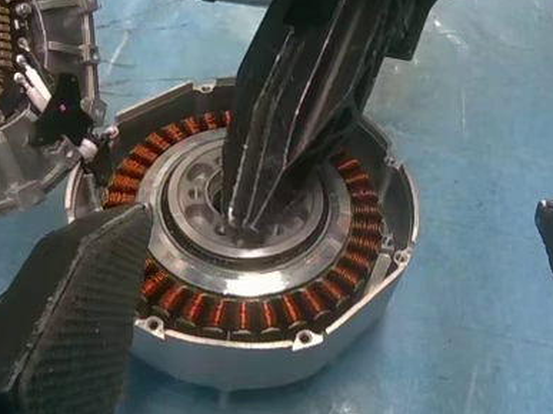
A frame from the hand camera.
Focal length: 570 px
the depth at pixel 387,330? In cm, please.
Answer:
approx. 16.7 centimetres
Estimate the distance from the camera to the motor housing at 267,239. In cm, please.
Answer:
approx. 13.0 centimetres
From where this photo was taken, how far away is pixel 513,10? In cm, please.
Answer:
approx. 28.2 centimetres
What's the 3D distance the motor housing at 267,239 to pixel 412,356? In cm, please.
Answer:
approx. 6.3 centimetres
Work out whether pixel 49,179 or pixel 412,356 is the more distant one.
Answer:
pixel 412,356
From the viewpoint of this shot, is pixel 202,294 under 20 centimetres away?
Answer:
yes
